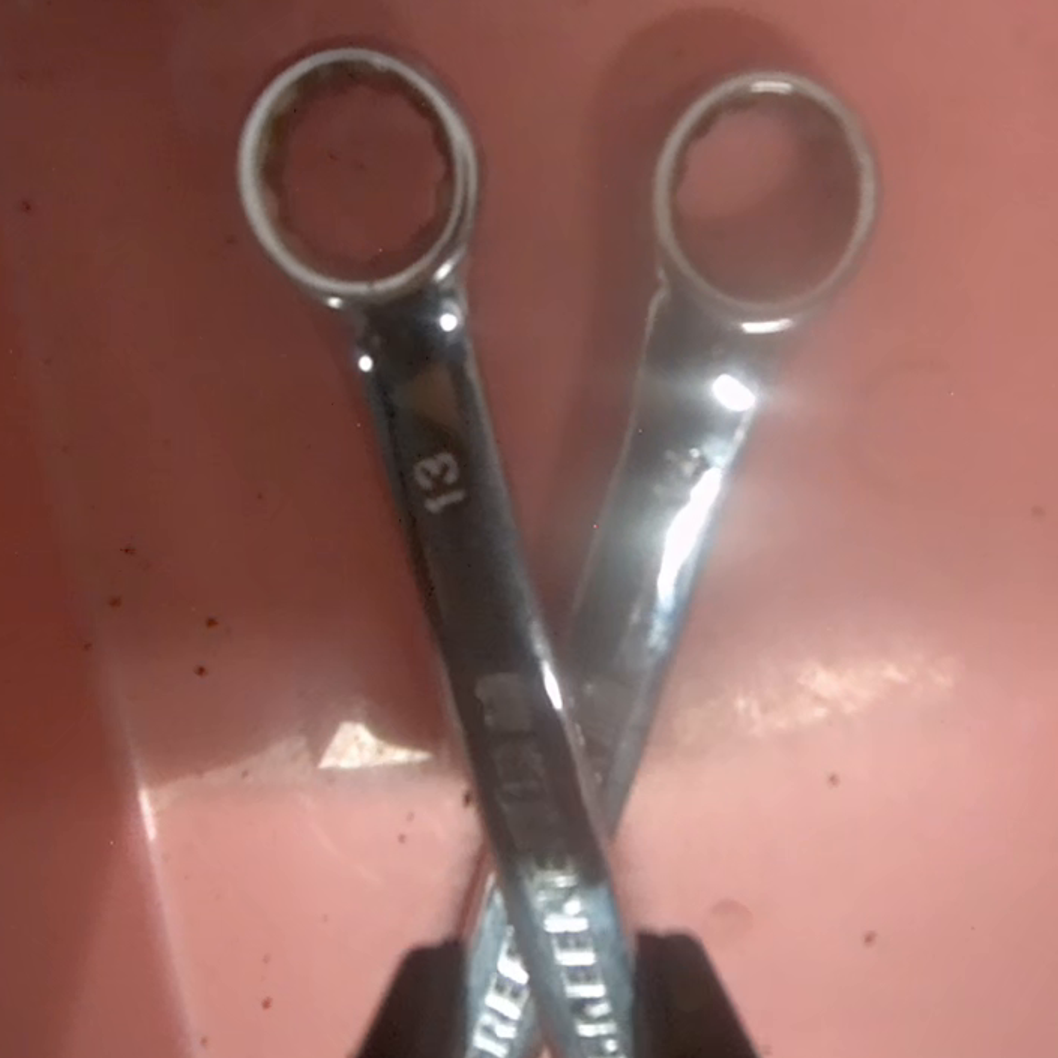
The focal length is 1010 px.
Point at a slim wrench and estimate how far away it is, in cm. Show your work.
Position in the image: (716, 338)
Opposite edges: (570, 667), (811, 80)
Size in the image = √((811 - 570)² + (667 - 80)²) = 635 px
True size ≈ 6.3 cm
Distance = focal length × true size / size in the image = 1010 × 6.3 / 635 = 10.0 cm
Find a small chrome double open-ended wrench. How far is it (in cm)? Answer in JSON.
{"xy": [545, 775], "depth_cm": 10.9}
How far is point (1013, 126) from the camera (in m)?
0.099
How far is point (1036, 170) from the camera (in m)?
0.100
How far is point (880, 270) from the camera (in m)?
0.103
